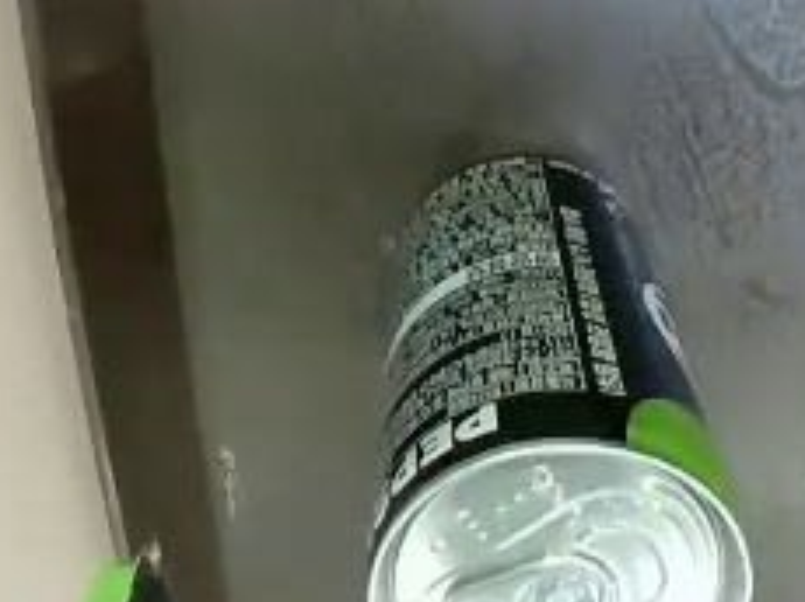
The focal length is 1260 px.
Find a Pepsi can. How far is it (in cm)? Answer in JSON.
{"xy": [554, 453], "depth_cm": 15.5}
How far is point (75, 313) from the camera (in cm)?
24.4
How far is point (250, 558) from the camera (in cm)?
30.4
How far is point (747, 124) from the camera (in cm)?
26.6
